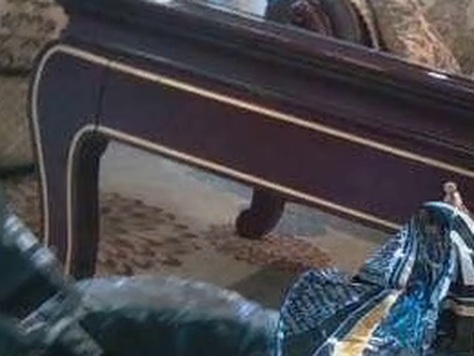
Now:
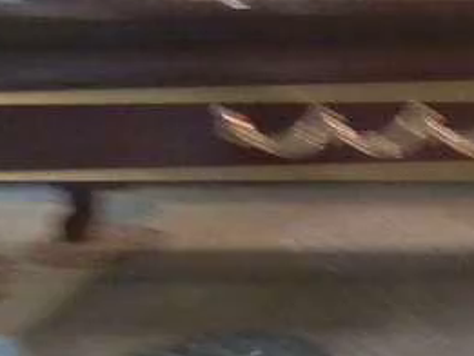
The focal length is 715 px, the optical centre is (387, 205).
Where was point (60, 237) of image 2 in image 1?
[235, 227]
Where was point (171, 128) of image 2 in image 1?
[389, 174]
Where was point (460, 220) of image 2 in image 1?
out of view
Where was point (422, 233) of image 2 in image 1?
out of view
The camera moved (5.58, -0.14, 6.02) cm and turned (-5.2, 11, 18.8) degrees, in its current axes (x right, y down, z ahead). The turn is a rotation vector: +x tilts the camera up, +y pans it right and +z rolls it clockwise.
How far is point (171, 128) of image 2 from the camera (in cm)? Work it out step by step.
In image 1: (389, 174)
Lens distortion: small
Without the rotation = (389, 174) rotated by (5.2, -11, -18.8) degrees = (231, 132)
Disparity in x = 231 − 171 = 60 px
Pixels from centre = 231 − 387 = -156 px
Depth = (focal length × move right − pixels from centre × move ahead) ÷ disparity = (715 × 5.58 − (-156) × 6.02) ÷ 60 = (3989.7 − (-939.12)) ÷ 60 = 4928.82 ÷ 60 = 82.1 cm
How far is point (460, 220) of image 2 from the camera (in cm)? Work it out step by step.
In image 1: out of view, so can't triangulate
Depth ≈ 173.6 cm
